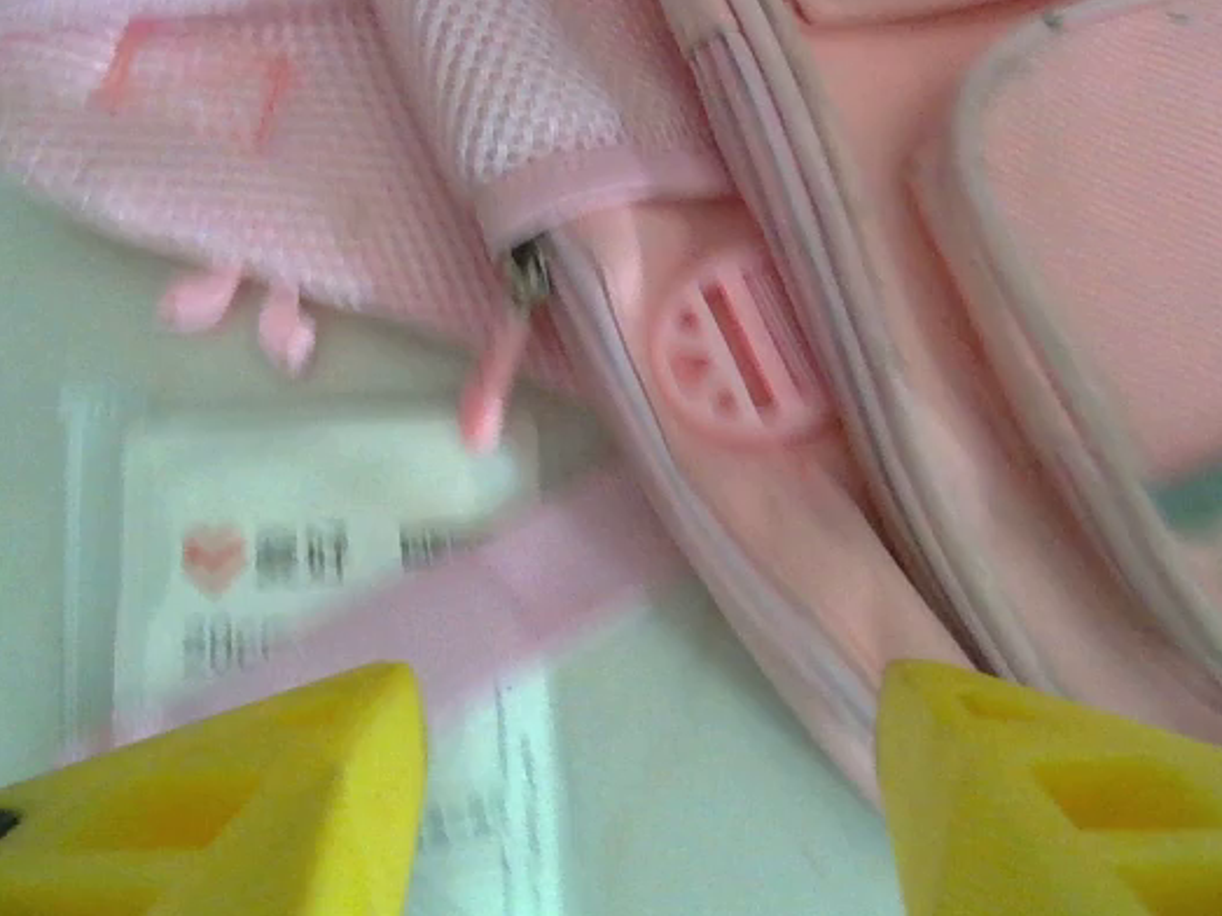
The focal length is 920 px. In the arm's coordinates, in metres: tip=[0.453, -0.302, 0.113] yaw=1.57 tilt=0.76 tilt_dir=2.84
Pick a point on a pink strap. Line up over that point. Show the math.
Pink strap: pixel (473, 606)
Spot straight below the gripper: (530, 659)
Offset right in the picture ≈ -0.011 m
Offset up in the picture ≈ 0.009 m
Picture right, in the arm's axes = (cos(yaw), sin(yaw)) = (cos(1.57), sin(1.57)) = (0.001, 1.000)
Picture up, in the arm's axes = (-sin(yaw), cos(yaw)) = (-1.000, 0.001)
Move = offset right × picture right + offset up × picture up = -0.011 × (0.001, 1.000) + 0.009 × (-1.000, 0.001) = (-0.009, -0.011) m
Target = tip + move = (0.453, -0.302) + (-0.009, -0.011) = (0.444, -0.313) m
Length of the move = √((-0.009)² + (-0.011)²) = 0.014 m
Lined up already (within 0.02 m)? 0.014 < 0.02, so yes
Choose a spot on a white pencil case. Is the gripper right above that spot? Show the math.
White pencil case: pixel (272, 557)
Spot straight below the gripper: (530, 659)
Offset right in the picture ≈ -0.046 m
Offset up in the picture ≈ 0.018 m
Picture right, in the arm's axes = (cos(yaw), sin(yaw)) = (cos(1.57), sin(1.57)) = (0.001, 1.000)
Picture up, in the arm's axes = (-sin(yaw), cos(yaw)) = (-1.000, 0.001)
Move = offset right × picture right + offset up × picture up = -0.046 × (0.001, 1.000) + 0.018 × (-1.000, 0.001) = (-0.018, -0.046) m
Target = tip + move = (0.453, -0.302) + (-0.018, -0.046) = (0.435, -0.348) m
Length of the move = √((-0.018)² + (-0.046)²) = 0.049 m
Lined up (within 0.02 m)? 0.049 ≥ 0.02, so no
